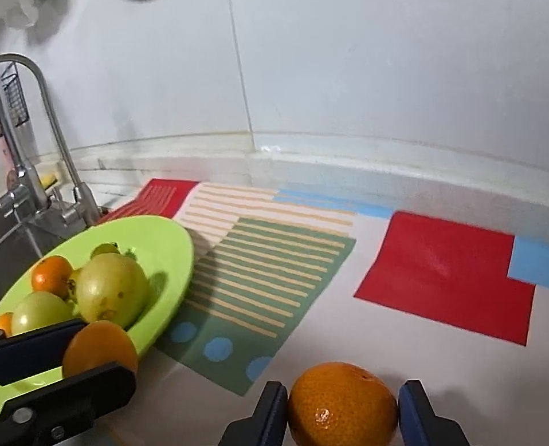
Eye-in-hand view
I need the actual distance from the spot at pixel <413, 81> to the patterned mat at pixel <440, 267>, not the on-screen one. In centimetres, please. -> approx 12.7 centimeters
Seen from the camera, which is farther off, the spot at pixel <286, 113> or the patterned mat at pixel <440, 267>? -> It's the spot at pixel <286, 113>.
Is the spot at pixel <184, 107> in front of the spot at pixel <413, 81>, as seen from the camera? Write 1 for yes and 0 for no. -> 0
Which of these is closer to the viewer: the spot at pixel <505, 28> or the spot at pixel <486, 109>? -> Going with the spot at pixel <505, 28>.
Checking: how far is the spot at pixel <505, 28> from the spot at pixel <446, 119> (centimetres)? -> 7.8 centimeters
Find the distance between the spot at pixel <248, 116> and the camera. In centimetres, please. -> Depth: 31.4 centimeters.
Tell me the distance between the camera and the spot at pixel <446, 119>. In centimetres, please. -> 21.3 centimeters from the camera.
